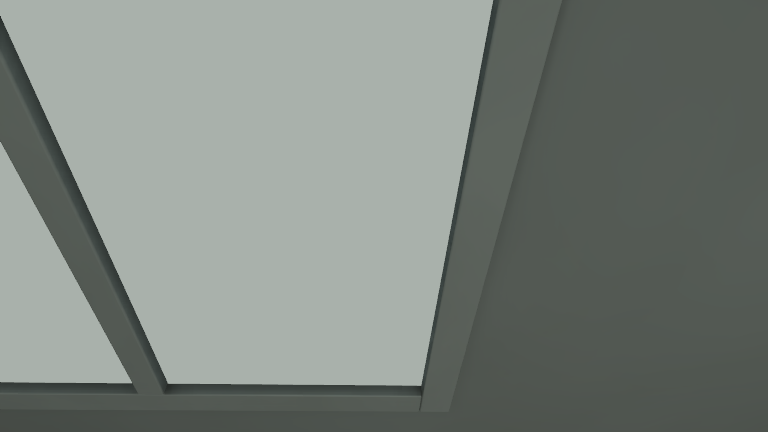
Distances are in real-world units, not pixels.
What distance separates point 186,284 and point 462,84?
416 mm

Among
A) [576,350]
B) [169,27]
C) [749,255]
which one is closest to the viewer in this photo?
[169,27]

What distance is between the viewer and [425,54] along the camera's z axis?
16.21 inches

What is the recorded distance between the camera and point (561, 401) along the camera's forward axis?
0.815 m

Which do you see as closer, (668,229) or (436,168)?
(436,168)

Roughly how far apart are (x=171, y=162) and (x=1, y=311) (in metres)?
0.370

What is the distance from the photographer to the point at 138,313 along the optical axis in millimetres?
631

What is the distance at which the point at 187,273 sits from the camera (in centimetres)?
58.3

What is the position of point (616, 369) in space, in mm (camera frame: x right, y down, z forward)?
(371, 245, 753)

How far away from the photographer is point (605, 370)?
2.474 feet

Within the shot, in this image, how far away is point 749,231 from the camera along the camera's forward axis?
1.851ft

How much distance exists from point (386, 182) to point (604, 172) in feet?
0.765

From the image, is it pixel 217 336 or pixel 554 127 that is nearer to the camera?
pixel 554 127

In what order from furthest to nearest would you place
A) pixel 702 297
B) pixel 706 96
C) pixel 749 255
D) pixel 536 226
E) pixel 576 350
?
pixel 576 350 → pixel 702 297 → pixel 749 255 → pixel 536 226 → pixel 706 96

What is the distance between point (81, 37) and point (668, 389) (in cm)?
94.5

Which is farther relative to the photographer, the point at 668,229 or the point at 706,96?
the point at 668,229

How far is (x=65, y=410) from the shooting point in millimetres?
801

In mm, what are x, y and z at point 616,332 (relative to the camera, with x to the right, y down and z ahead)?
(339, 170, 689)

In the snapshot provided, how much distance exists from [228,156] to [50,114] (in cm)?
16.3

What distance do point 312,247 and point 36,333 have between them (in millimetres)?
427

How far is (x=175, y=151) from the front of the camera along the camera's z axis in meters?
0.470

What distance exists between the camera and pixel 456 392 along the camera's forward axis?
78.9 centimetres

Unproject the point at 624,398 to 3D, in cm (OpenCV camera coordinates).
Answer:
(41.4, 31.4, 81.2)
